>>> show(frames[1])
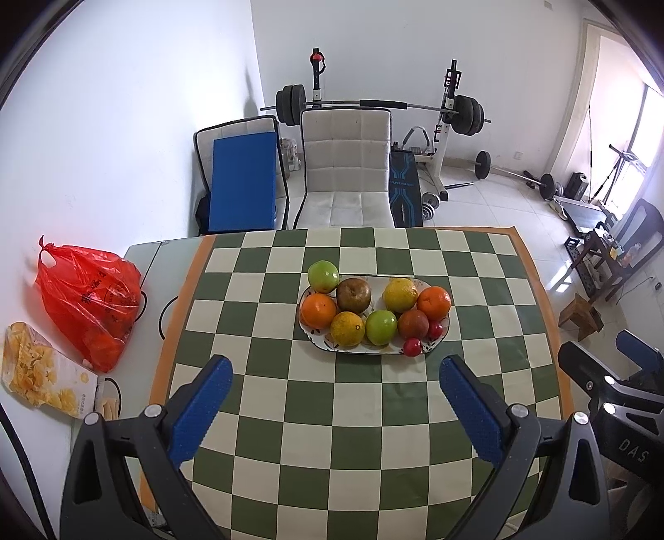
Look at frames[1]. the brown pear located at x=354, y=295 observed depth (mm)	430
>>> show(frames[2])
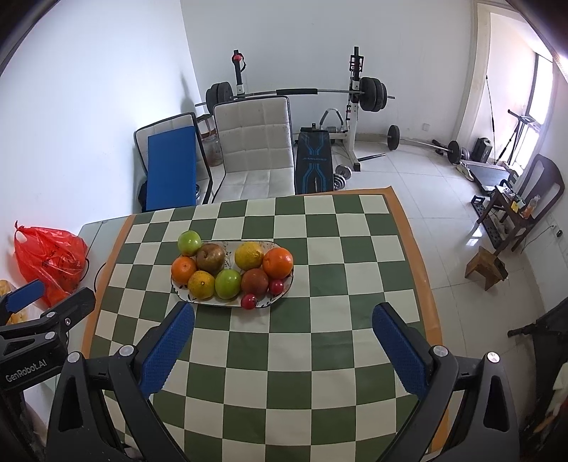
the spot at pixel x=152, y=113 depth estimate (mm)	1095
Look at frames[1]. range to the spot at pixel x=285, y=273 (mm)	542
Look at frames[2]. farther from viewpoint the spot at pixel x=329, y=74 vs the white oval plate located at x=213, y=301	spot at pixel x=329, y=74
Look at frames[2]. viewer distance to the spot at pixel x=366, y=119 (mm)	2001
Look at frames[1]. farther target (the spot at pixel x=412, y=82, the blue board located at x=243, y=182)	spot at pixel x=412, y=82
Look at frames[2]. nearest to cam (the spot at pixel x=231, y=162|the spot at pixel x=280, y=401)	spot at pixel x=280, y=401
